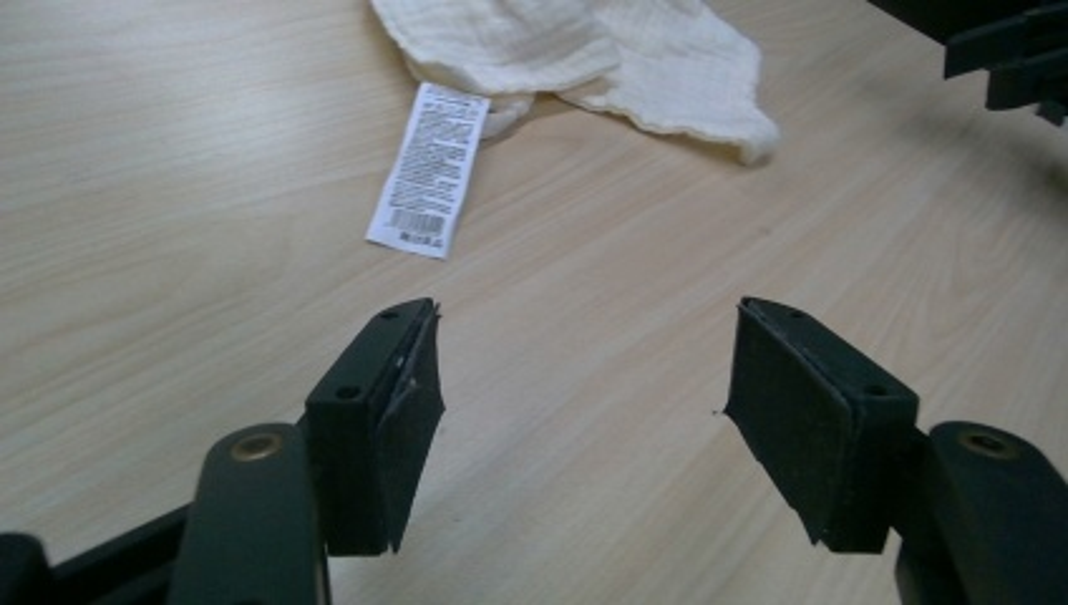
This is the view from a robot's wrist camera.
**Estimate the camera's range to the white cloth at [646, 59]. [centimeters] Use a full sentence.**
The range from the camera to the white cloth at [646, 59] is 31.7 centimeters.

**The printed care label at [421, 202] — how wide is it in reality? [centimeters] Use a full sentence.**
A grasp on the printed care label at [421, 202] requires a jaw opening of about 2.7 centimeters.

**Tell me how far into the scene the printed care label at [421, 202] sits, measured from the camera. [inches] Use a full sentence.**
The printed care label at [421, 202] is at a depth of 8.0 inches.

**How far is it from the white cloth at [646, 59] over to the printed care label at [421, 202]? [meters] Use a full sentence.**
The direct distance between the white cloth at [646, 59] and the printed care label at [421, 202] works out to 0.188 meters.

